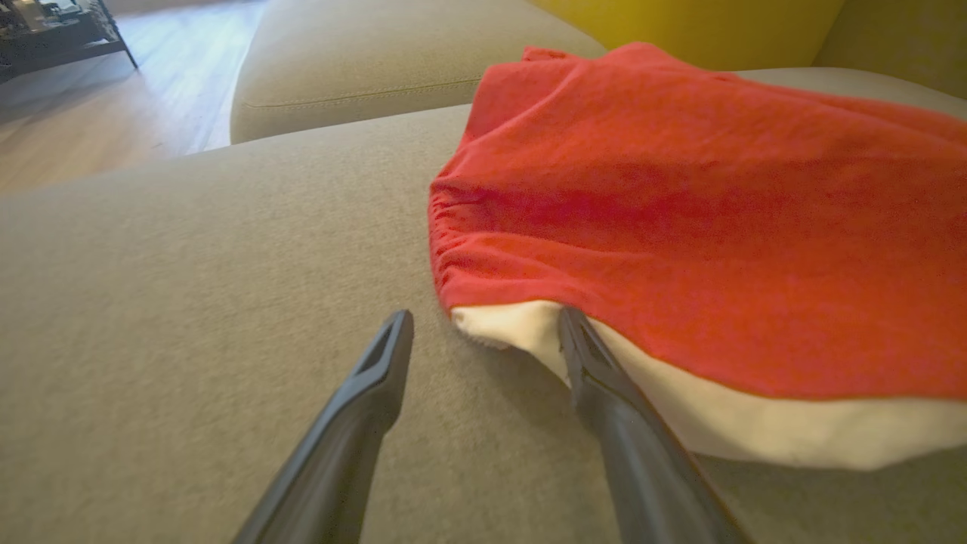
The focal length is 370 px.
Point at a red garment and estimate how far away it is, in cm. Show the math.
Pixel: (716, 206)
Edge pixels: (681, 367), (748, 81)
Size in pixels = √((748 - 681)² + (367 - 81)²) = 294 px
Actual size ≈ 8.8 cm
Depth = focal length · actual size / size in pixels = 370 · 8.8 / 294 = 11.1 cm
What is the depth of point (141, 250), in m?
0.182
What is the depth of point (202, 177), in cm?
23.5
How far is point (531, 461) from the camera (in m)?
0.113
